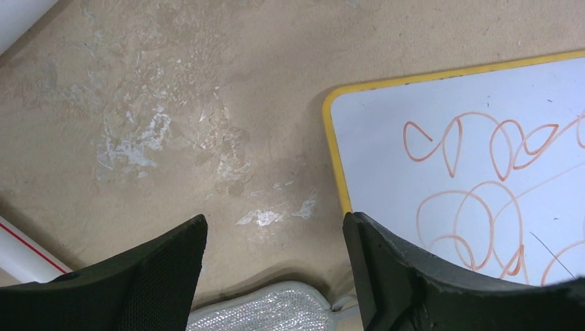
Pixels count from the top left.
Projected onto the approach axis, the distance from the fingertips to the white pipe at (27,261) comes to 2cm.
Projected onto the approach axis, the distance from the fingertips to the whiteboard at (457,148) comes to 9cm.
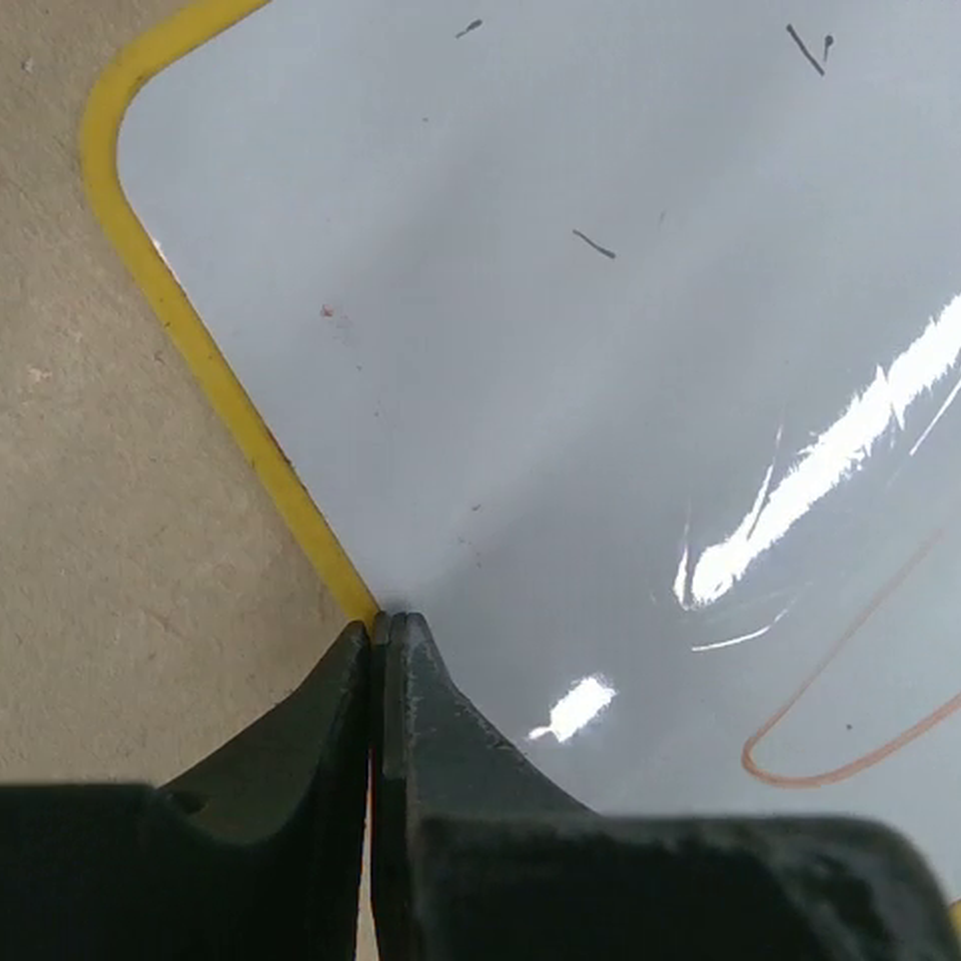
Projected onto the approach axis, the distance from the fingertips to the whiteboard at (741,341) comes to 3cm.
